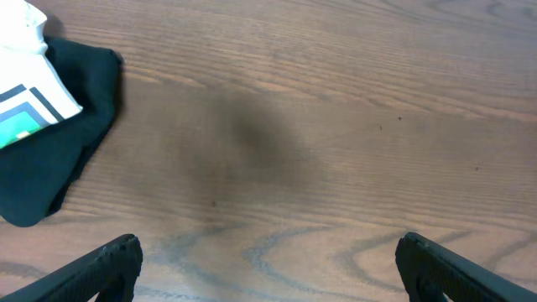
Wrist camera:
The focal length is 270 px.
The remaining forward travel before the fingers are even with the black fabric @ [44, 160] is 167 millimeters.
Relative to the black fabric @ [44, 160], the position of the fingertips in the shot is lower.
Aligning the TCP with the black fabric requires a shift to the left.
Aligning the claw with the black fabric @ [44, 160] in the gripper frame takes 227 millimeters left and 55 millimeters down.
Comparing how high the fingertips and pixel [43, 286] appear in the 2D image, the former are higher.
